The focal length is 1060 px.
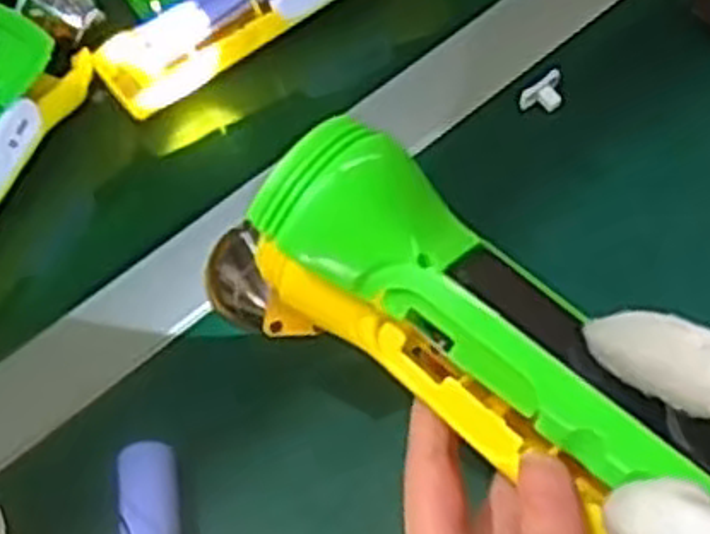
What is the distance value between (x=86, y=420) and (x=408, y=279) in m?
0.18

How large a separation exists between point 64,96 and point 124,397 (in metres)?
0.16

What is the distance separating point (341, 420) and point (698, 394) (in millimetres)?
157

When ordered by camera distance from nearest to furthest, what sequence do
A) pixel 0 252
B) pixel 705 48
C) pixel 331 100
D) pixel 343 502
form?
pixel 343 502
pixel 705 48
pixel 0 252
pixel 331 100

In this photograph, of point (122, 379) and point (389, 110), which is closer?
point (122, 379)

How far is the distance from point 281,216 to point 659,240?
0.584 feet

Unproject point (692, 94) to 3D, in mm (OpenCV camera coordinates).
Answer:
(138, -71, 430)

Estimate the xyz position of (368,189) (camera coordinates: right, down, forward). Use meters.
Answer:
(0.004, -0.019, 0.273)

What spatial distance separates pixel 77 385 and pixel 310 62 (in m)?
0.20

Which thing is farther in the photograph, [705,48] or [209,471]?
[705,48]

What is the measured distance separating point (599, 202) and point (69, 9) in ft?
0.88

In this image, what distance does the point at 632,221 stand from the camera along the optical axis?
1.308 ft

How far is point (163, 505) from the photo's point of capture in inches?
13.73

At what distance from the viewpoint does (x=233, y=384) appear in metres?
0.39

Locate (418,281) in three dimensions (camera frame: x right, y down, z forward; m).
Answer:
(0.015, 0.004, 0.259)

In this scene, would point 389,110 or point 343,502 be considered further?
point 389,110

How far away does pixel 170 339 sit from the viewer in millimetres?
414

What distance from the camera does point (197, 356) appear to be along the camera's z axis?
405 millimetres

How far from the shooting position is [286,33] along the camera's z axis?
0.51 m

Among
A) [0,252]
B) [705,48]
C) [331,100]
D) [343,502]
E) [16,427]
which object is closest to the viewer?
[343,502]

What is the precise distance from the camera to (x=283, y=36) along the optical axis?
0.51 metres

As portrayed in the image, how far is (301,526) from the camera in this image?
13.80 inches

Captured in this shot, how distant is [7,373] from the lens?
0.42 m
